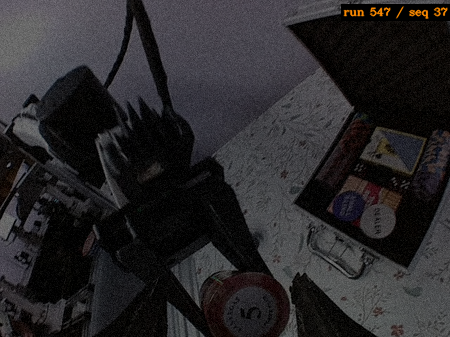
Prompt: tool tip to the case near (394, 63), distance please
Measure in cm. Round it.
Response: 30 centimetres.

